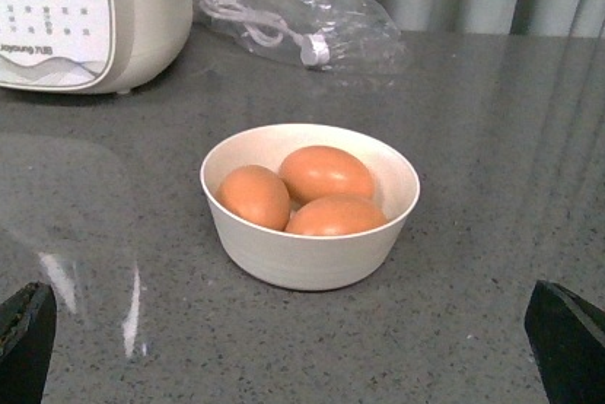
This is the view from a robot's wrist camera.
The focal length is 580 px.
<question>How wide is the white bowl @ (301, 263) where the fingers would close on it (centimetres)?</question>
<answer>10.6</answer>
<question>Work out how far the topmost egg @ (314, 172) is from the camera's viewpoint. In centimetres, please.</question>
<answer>33.2</answer>
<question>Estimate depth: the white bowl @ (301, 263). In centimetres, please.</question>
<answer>28.2</answer>
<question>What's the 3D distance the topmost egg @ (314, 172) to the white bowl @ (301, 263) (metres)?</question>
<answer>0.068</answer>
